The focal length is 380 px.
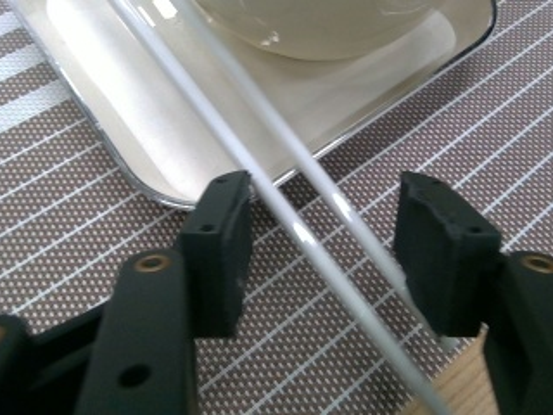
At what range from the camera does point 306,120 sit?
136mm

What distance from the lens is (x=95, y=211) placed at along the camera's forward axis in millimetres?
127

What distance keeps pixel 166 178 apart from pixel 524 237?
0.121 m

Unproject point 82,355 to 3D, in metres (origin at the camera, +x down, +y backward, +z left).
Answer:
(0.025, -0.065, 0.033)

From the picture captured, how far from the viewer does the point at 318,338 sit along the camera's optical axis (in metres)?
0.110

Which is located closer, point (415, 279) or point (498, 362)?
point (498, 362)

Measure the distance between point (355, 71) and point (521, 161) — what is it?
7.0cm

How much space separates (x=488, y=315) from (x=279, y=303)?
0.194ft

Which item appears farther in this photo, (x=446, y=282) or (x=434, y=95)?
(x=434, y=95)

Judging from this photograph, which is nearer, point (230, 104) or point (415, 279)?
point (415, 279)

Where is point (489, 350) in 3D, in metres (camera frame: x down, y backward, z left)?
(0.029, -0.072, -0.043)

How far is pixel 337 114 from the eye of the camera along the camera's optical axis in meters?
0.137

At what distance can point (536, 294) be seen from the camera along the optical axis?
2.37 inches

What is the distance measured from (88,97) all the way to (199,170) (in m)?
0.043

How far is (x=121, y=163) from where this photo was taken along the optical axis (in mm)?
113

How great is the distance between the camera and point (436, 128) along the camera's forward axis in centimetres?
13.6

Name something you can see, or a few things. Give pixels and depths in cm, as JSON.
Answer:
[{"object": "pale tray", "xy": [149, 130], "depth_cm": 13.6}, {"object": "striped placemat", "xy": [38, 215], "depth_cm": 12.8}]

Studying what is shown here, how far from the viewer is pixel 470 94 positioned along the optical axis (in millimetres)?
142
